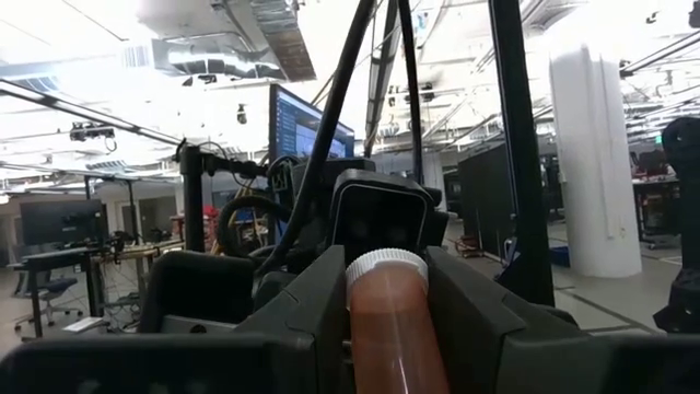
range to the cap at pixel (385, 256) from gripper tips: 14 millimeters
